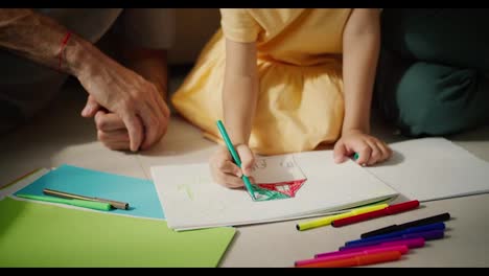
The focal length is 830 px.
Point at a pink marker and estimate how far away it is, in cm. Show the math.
Position in the image: (352, 254)
Edges: (295, 262), (406, 247)
Apparent span = √((406 - 295)² + (262 - 247)²) = 112 px
True span ≈ 13.4 cm
Depth = focal length · true span / apparent span = 830 · 13.4 / 112 = 99.3 cm
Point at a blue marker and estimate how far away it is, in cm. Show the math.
Position in the image: (404, 236)
Edges: (340, 248), (444, 232)
Apparent span = √((444 - 340)² + (248 - 232)²) = 105 px
True span ≈ 13.0 cm
Depth = focal length · true span / apparent span = 830 · 13.0 / 105 = 102.8 cm
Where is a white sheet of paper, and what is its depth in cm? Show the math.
Position in the image: (240, 209)
Edges: (161, 201), (389, 186)
Apparent span = √((389 - 161)² + (201 - 186)²) = 228 px
True span ≈ 30.4 cm
Depth = focal length · true span / apparent span = 830 · 30.4 / 228 = 110.7 cm
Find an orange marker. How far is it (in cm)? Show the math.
Position in the image: (357, 260)
Edges: (299, 267), (400, 255)
Apparent span = √((400 - 299)² + (267 - 255)²) = 102 px
True span ≈ 11.9 cm
Depth = focal length · true span / apparent span = 830 · 11.9 / 102 = 96.8 cm
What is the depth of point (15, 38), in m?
1.27
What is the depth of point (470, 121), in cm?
134.4
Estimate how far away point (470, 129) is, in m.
1.38
